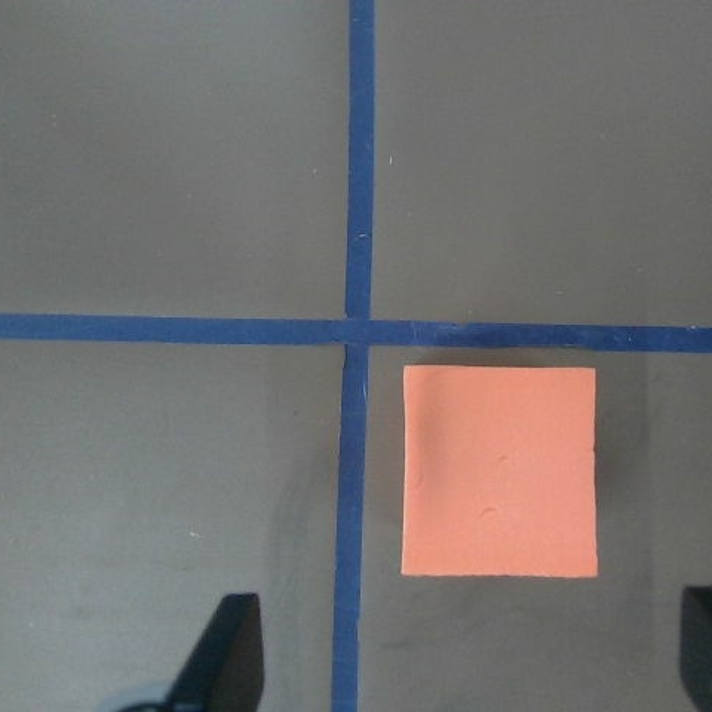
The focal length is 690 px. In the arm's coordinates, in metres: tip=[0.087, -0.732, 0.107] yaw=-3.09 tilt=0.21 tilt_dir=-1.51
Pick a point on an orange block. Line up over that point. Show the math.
Orange block: at (499, 470)
Where the gripper would land: (458, 567)
Offset right in the image ≈ 0.012 m
Offset up in the image ≈ 0.028 m
Image right, in the arm's axes = (cos(yaw), sin(yaw)) = (cos(-3.09), sin(-3.09)) = (-0.999, -0.052)
Image up, in the arm's axes = (-sin(yaw), cos(yaw)) = (0.052, -0.999)
Move = offset right × image right + offset up × image up = 0.012 × (-0.999, -0.052) + 0.028 × (0.052, -0.999) = (-0.011, -0.029) m
Target = tip + move = (0.087, -0.732) + (-0.011, -0.029) = (0.076, -0.761) m
Length of the move = √((-0.011)² + (-0.029)²) = 0.031 m
Lined up before the move (within 0.02 m)? 0.031 ≥ 0.02, so no
